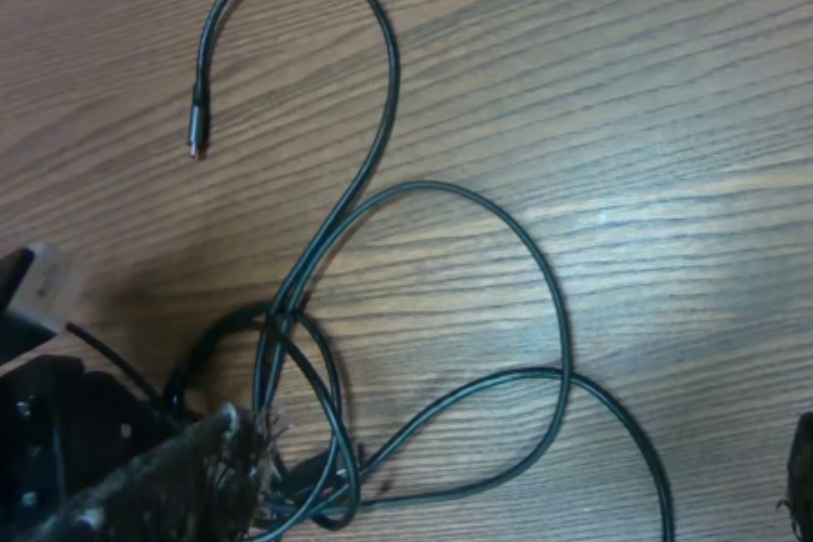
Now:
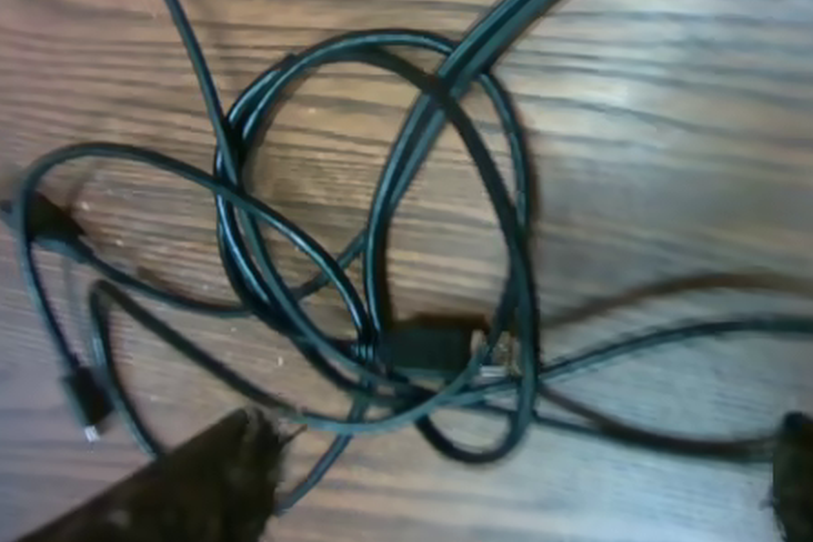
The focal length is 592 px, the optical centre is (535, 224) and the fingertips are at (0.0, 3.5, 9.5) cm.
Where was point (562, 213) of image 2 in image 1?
[366, 378]
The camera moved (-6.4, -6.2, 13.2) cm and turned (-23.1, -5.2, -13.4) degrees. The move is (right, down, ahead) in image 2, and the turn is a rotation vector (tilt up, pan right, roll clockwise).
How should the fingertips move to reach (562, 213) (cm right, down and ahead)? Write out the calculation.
Same point in image 1: (366, 378)
Lens distortion: small
Without the rotation = (366, 378) rotated by (23.1, 5.2, 13.4) degrees = (422, 101)
Shift in x = 422 - 562 = -140 px
Pixels from centre = 422 - 535 = -113 px
Depth = (focal length * move right - pixels from centre * move ahead) / shift = (592 * (-6.4) - (-113) * 13.2) / (-140) = (-3788.8 - (-1491.6)) / (-140) = -2297.2 / (-140) = 16.4 cm
Right of the camera = (x - centre x) * depth / focal length = (562 - 535) * 16.4 / 592 = 0.7 cm
Down from the camera = (y - centre y) * depth / focal length = (213 - 224) * 16.4 / 592 = -0.3 cm
From the fingertips = (right, down, depth) - fingertips = (0.7, -0.3, 16.4) - (0.0, 3.5, 9.5) = (0.7, -3.8, 6.9) cm
Between the fingers? no
